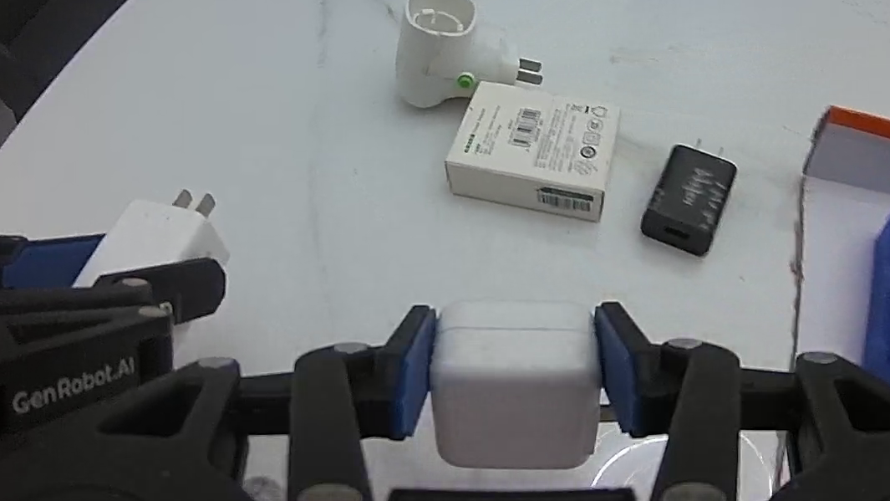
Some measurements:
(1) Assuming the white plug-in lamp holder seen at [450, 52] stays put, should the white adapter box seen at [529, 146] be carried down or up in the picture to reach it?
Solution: Up
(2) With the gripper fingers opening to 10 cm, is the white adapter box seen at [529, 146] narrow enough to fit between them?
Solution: Yes
